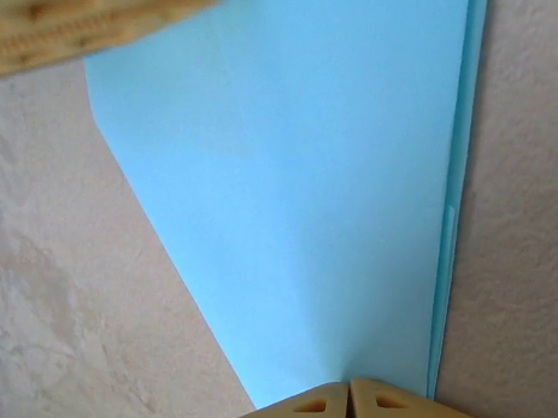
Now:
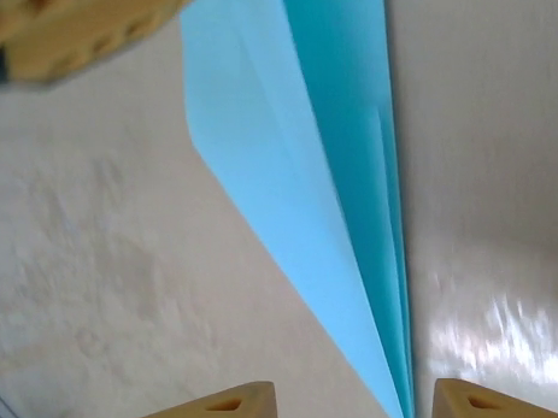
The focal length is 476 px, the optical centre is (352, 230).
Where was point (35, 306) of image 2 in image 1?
out of view
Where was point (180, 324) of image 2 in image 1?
[106, 368]
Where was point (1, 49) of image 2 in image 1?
out of view
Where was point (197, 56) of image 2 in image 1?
hidden
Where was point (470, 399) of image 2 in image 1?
on the gripper
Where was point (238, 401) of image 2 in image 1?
on the gripper
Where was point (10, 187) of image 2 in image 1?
out of view
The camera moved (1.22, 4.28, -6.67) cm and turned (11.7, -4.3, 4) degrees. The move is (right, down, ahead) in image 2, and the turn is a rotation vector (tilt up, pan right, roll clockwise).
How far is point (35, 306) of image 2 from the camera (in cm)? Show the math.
Match in image 1: out of view, so can't triangulate
Depth by eye ≈ 36.3 cm
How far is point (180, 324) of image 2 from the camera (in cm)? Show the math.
Match in image 1: (106, 368)
Lens distortion: small
Corrected for the turn = (106, 368) rotated by (-11.7, 4.3, -4) degrees = (145, 491)
Shift in y = 491 - 324 = 167 px
Pixels from centre = 491 - 230 = 261 px
Depth = (focal length * move down - pixels from centre * move ahead) / shift = (476 * 4.28 - 261 * (-6.67)) / 167 = (2037.28 - (-1740.87)) / 167 = 3778.15 / 167 = 22.6 cm
